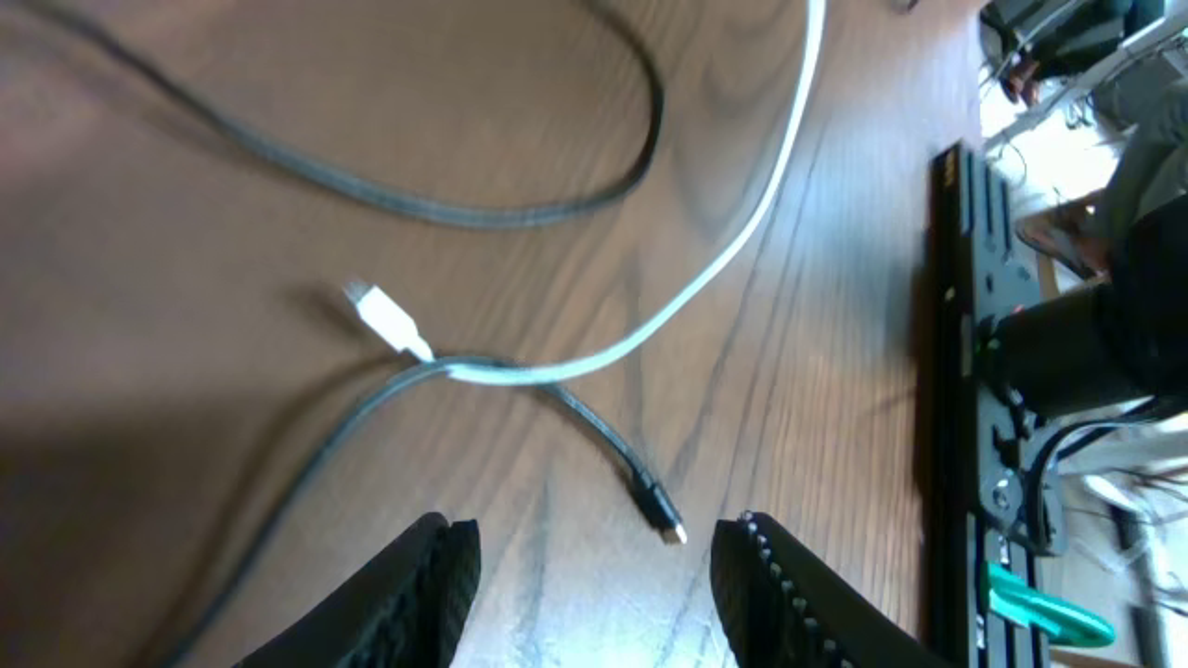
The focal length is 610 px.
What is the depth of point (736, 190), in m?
0.336
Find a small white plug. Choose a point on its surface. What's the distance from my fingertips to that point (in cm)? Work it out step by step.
Where the fingertips would meet: at (592, 548), depth ≈ 9.5 cm
Small white plug: at (381, 314), depth ≈ 21.3 cm
Ahead = object depth - fingertip depth = 21.3 - 9.5 = 11.8 cm
Right of the fingertips ≈ -7.6 cm
Down from the fingertips ≈ -4.1 cm
Total distance = sqrt(ahead^2 + right^2 + down^2) = sqrt(11.8^2 + (-7.6)^2 + (-4.1)^2) = 14.6 cm
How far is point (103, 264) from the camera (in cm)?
17.8
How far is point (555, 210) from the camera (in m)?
0.269
